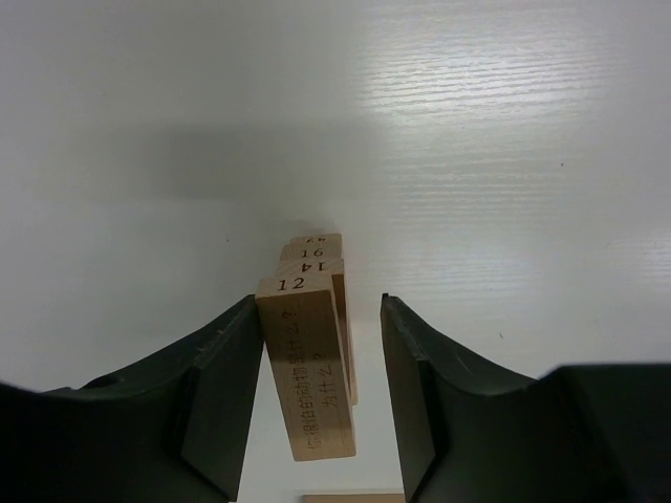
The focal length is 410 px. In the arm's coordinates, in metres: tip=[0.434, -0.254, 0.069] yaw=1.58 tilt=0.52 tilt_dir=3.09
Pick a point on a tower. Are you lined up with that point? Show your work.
Tower: pixel (309, 366)
Spot straight below the gripper: (320, 303)
Gap right in the picture ≈ -0.004 m
Gap up in the picture ≈ -0.016 m
Picture right, in the arm's axes = (cos(yaw), sin(yaw)) = (cos(1.58), sin(1.58)) = (-0.009, 1.000)
Picture up, in the arm's axes = (-sin(yaw), cos(yaw)) = (-1.000, -0.009)
Move = gap right × picture right + gap up × picture up = -0.004 × (-0.009, 1.000) + (-0.016) × (-1.000, -0.009) = (0.016, -0.004) m
Goal = tip + move = (0.434, -0.254) + (0.016, -0.004) = (0.450, -0.258) m
Distance to move = √(0.016² + (-0.004)²) = 0.016 m
Lined up (within 0.02 m)? 0.016 < 0.02, so yes
